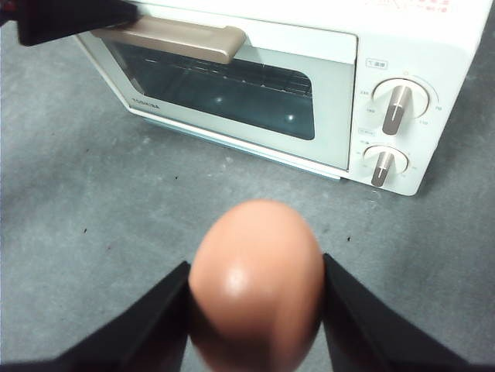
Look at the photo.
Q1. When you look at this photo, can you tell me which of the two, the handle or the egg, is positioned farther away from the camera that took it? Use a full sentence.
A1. Of the two, the handle and the egg, the farther is the handle.

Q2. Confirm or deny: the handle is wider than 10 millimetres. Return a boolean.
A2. True

